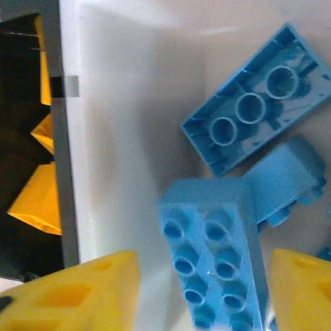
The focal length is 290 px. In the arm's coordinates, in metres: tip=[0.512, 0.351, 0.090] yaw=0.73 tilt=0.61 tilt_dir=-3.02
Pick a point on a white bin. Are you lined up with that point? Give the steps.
White bin: pixel (129, 126)
Where the gripper would land if lowered straight down: (216, 252)
Offset right in the image ≈ -0.034 m
Offset up in the image ≈ 0.044 m
Image right, in the arm's axes = (cos(yaw), sin(yaw)) = (cos(0.73), sin(0.73)) = (0.745, 0.667)
Image up, in the arm's axes = (-sin(yaw), cos(yaw)) = (-0.667, 0.745)
Move = offset right * image right + offset up * image up = -0.034 * (0.745, 0.667) + 0.044 * (-0.667, 0.745) = (-0.055, 0.010) m
Target = tip + move = (0.512, 0.351) + (-0.055, 0.010) = (0.457, 0.361) m
Length of the move = sqrt((-0.055)^2 + 0.010^2) = 0.056 m
Lined up (within 0.02 m)? 0.056 >= 0.02, so no
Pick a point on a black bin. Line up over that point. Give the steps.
Black bin: pixel (3, 126)
Where the gripper would land if lowered straight down: (216, 252)
Offset right in the image ≈ -0.158 m
Offset up in the image ≈ 0.044 m
Image right, in the arm's axes = (cos(yaw), sin(yaw)) = (cos(0.73), sin(0.73)) = (0.745, 0.667)
Image up, in the arm's axes = (-sin(yaw), cos(yaw)) = (-0.667, 0.745)
Move = offset right * image right + offset up * image up = -0.158 * (0.745, 0.667) + 0.044 * (-0.667, 0.745) = (-0.147, -0.073) m
Target = tip + move = (0.512, 0.351) + (-0.147, -0.073) = (0.365, 0.278) m
Length of the move = sqrt((-0.147)^2 + (-0.073)^2) = 0.164 m
Lined up before the move (within 0.02 m)? 0.164 >= 0.02, so no
